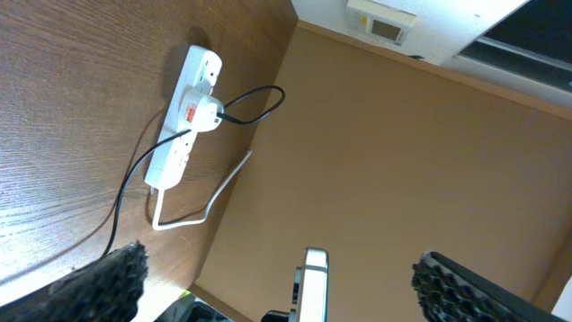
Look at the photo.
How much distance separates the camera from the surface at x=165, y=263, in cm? 59.7
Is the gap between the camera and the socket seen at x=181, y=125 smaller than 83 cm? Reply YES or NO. YES
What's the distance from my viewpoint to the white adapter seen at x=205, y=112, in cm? 38.0
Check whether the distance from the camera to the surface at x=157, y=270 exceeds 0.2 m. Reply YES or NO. YES
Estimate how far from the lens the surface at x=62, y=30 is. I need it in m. 0.229
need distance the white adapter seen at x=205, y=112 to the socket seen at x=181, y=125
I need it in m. 0.041
